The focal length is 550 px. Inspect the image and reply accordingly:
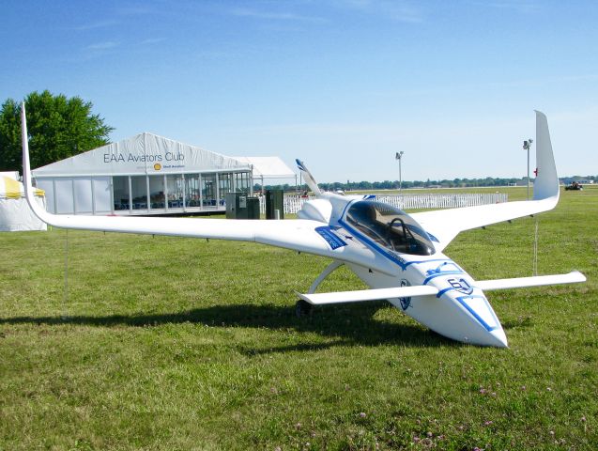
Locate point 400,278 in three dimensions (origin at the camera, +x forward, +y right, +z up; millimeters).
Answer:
(7484, 1385, -724)

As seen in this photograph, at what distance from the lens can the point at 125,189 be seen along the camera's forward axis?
1332 inches

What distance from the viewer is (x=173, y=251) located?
17.5 meters

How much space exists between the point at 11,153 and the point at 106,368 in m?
59.6

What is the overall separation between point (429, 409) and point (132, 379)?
10.6ft

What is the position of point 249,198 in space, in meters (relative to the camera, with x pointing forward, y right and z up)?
(29.52, -2.68, 1.44)

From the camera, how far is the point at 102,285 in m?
12.2

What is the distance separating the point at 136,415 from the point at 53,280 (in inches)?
347

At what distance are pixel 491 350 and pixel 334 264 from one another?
3463 mm

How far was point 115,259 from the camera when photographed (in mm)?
15953

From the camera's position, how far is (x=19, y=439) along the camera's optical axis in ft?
15.3

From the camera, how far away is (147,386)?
19.2ft

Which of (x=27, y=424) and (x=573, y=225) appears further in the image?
(x=573, y=225)

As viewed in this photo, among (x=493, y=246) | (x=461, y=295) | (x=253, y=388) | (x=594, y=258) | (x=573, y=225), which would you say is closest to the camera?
(x=253, y=388)

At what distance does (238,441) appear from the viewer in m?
4.59

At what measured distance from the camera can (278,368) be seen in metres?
6.27

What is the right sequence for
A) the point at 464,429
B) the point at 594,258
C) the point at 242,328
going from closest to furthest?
the point at 464,429 → the point at 242,328 → the point at 594,258

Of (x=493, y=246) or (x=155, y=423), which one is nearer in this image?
(x=155, y=423)

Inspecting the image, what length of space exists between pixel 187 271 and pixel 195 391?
831cm

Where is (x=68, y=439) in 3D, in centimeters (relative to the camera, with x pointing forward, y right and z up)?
(466, -197, -182)

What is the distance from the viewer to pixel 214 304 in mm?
10031

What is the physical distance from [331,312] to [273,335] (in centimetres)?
178
